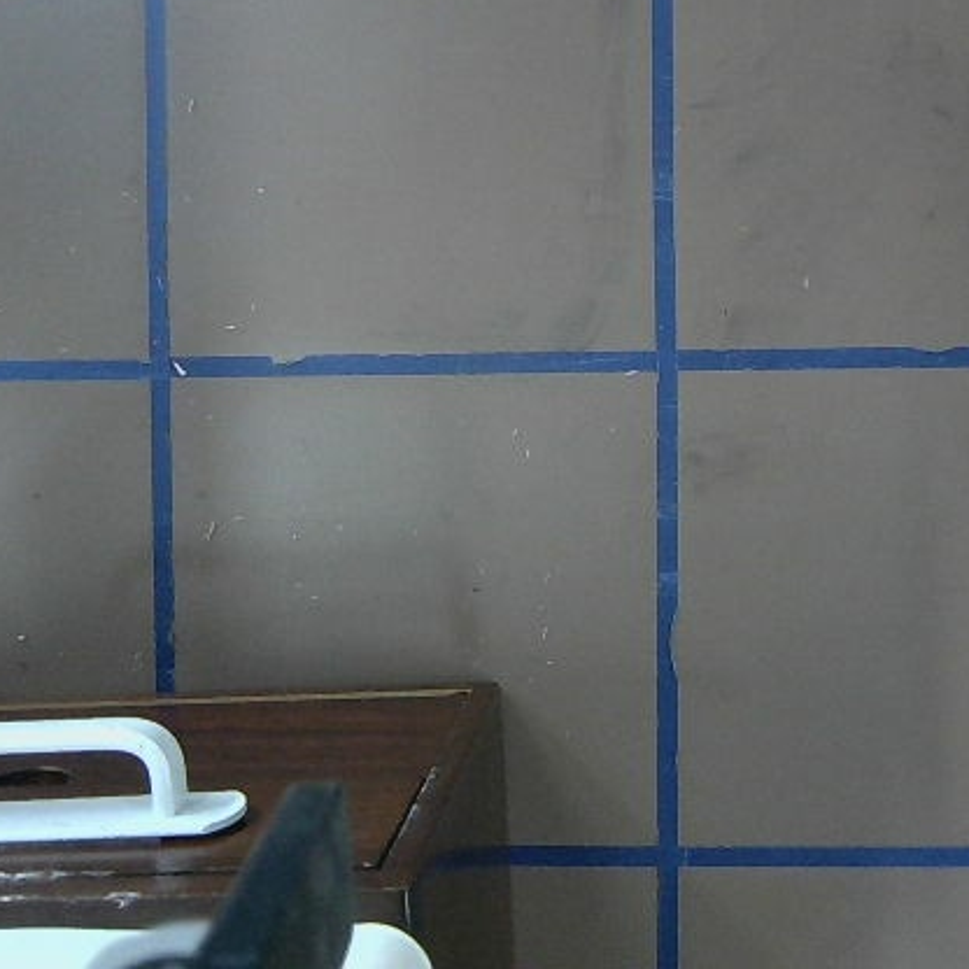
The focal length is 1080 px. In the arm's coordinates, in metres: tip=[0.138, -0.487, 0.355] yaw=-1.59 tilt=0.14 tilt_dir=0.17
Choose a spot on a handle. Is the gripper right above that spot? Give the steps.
Handle: pixel (26, 739)
Going straight down, the gripper lands at: (644, 561)
Error right in the picture ≈ -0.229 m
Error up in the picture ≈ -0.048 m
Picture right, in the arm's axes = (cos(yaw), sin(yaw)) = (cos(-1.59), sin(-1.59)) = (-0.019, -1.000)
Picture up, in the arm's axes = (-sin(yaw), cos(yaw)) = (1.000, -0.019)
Move = error right * picture right + error up * picture up = -0.229 * (-0.019, -1.000) + (-0.048) * (1.000, -0.019) = (-0.044, 0.230) m
Target = tip + move = (0.138, -0.487) + (-0.044, 0.230) = (0.094, -0.257) m
Distance to move = sqrt((-0.044)^2 + 0.230^2) = 0.234 m
Lined up (within 0.02 m)? 0.234 >= 0.02, so no
